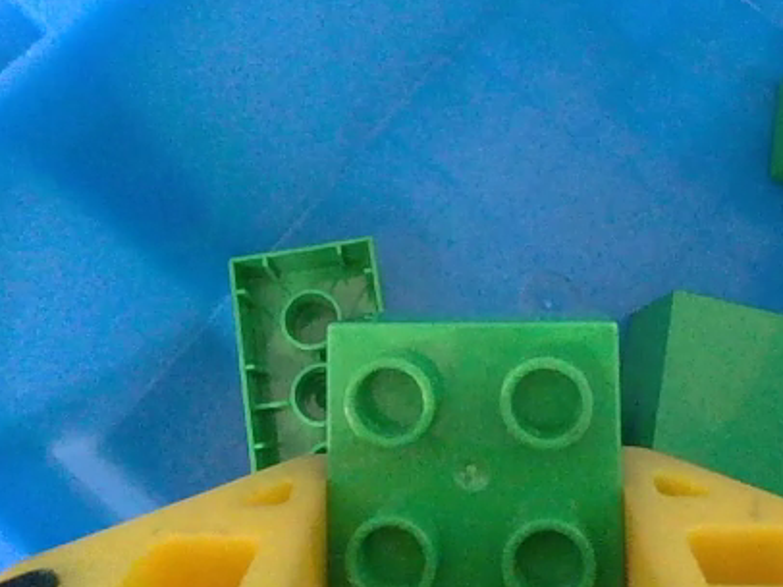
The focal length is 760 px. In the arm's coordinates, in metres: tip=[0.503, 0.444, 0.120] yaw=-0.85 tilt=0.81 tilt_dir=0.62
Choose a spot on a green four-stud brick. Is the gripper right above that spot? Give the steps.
Green four-stud brick: at (473, 485)
Spot straight below the gripper: (474, 490)
Offset right in the image ≈ -0.002 m
Offset up in the image ≈ 0.001 m
Image right, in the arm's axes = (cos(yaw), sin(yaw)) = (cos(-0.85), sin(-0.85)) = (0.660, -0.751)
Image up, in the arm's axes = (-sin(yaw), cos(yaw)) = (0.751, 0.660)
Move = offset right * image right + offset up * image up = -0.002 * (0.660, -0.751) + 0.001 * (0.751, 0.660) = (-0.001, 0.002) m
New position = tip + move = (0.503, 0.444) + (-0.001, 0.002) = (0.502, 0.446) m
Distance to move = sqrt((-0.001)^2 + 0.002^2) = 0.002 m
Lined up (within 0.02 m)? 0.002 < 0.02, so yes
